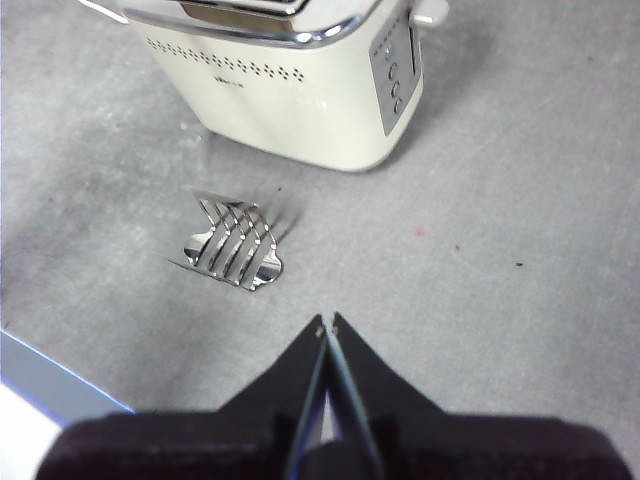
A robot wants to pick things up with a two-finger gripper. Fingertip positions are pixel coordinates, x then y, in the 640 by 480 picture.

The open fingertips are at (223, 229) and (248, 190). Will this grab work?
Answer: Yes

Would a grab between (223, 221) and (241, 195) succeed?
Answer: Yes

